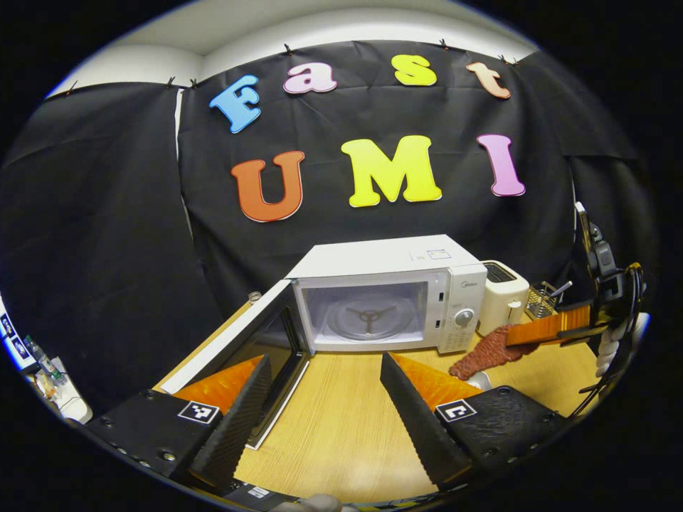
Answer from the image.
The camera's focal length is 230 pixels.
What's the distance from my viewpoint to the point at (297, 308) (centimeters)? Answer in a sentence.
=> In camera coordinates, the point at (297, 308) has a depth of 46 cm.
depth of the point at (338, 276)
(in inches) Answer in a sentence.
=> In this image, the depth of the point at (338, 276) is roughly 16 in.
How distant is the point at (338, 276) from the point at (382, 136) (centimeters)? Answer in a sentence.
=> The point at (338, 276) lies at a distance from the point at (382, 136) of about 65 cm.
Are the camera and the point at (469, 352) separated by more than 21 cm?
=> Yes
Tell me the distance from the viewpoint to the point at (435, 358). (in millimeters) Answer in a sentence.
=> The range from the camera to the point at (435, 358) is 438 mm.
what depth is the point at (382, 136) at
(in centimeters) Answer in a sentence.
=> The distance between the lens and the point at (382, 136) is 73 cm.
